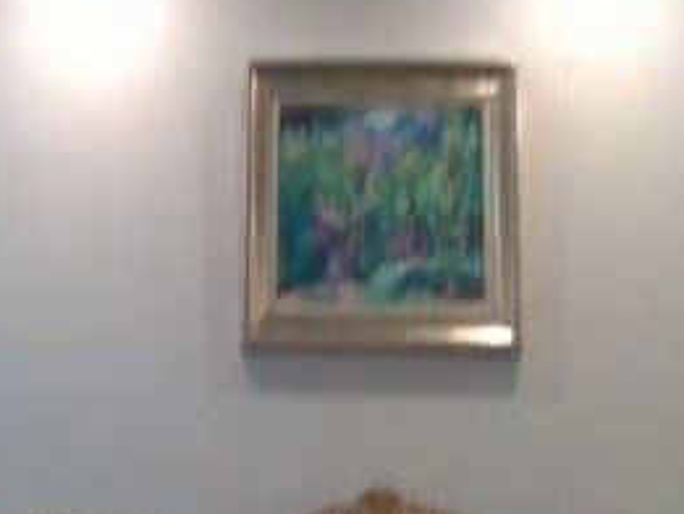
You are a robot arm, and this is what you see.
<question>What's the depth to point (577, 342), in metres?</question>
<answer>2.53 m</answer>
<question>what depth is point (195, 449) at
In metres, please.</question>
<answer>2.36 m</answer>
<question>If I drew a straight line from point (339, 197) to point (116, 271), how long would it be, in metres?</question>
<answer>0.67 m</answer>
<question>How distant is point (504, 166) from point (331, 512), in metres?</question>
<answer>0.92 m</answer>
